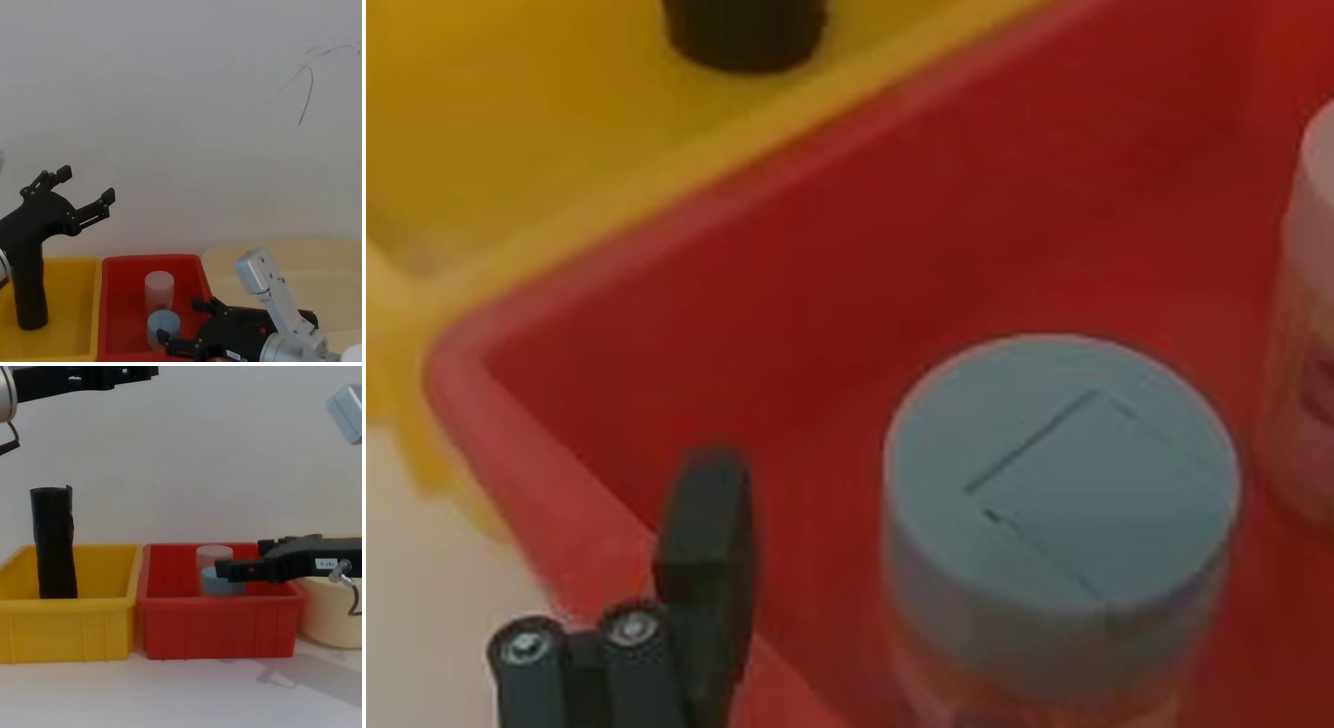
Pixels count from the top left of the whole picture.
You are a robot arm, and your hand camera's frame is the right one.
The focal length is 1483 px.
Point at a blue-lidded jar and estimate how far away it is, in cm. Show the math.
Position in the image: (1062, 489)
Endpoints: (885, 559), (1227, 559)
Apparent size = 1227 - 885 = 342 px
True size ≈ 4.4 cm
Depth = focal length · true size / apparent size = 1483 · 4.4 / 342 = 19.1 cm
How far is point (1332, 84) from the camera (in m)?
0.355
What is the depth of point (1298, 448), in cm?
27.7
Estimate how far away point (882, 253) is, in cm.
29.8
